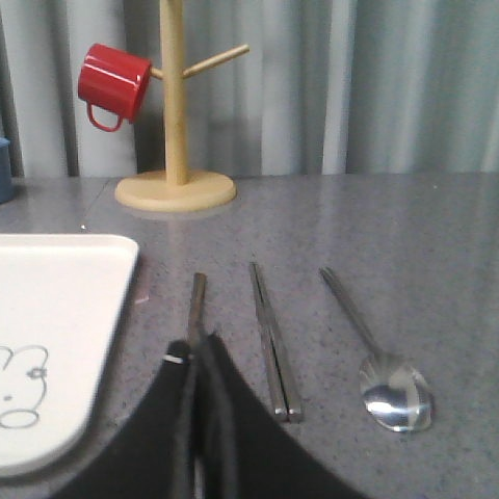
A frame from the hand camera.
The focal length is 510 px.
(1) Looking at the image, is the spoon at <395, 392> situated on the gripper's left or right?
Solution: right
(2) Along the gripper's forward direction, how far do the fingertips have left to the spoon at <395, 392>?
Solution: 13.2 centimeters
